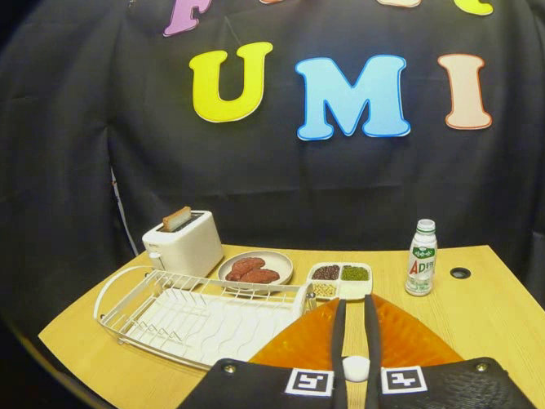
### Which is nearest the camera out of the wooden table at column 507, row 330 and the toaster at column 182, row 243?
The nearer one is the wooden table.

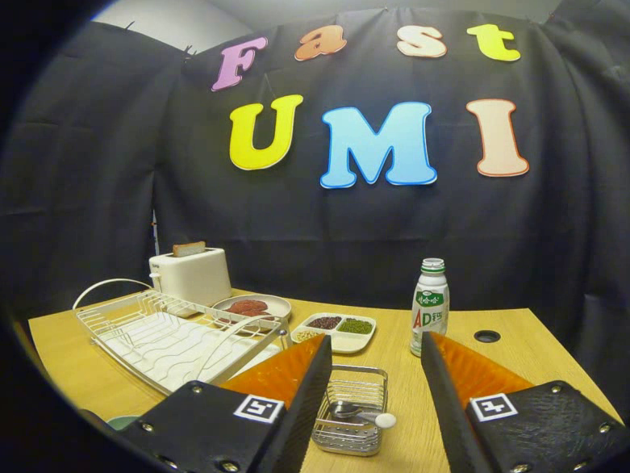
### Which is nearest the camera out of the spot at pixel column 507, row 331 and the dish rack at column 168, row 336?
The nearer one is the spot at pixel column 507, row 331.

